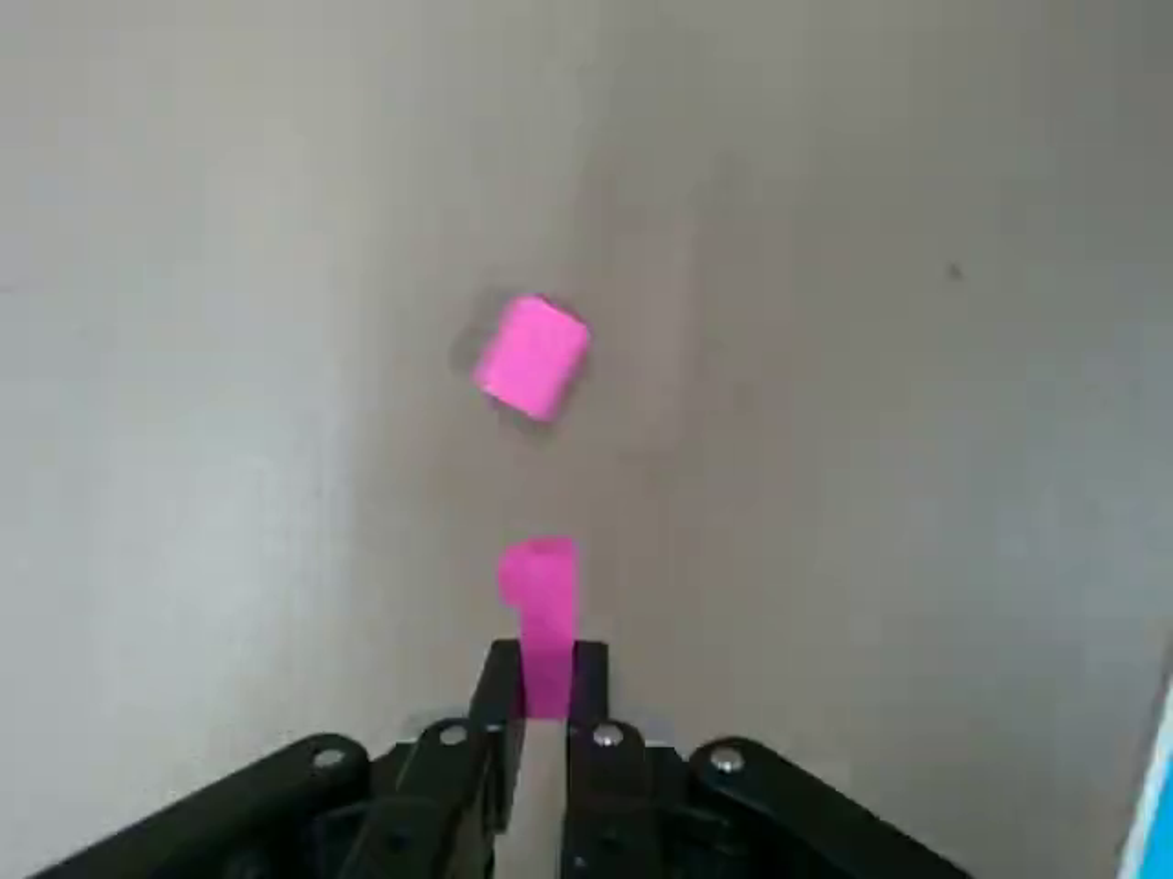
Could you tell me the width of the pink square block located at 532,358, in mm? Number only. 26
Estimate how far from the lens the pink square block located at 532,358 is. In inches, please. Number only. 8.6
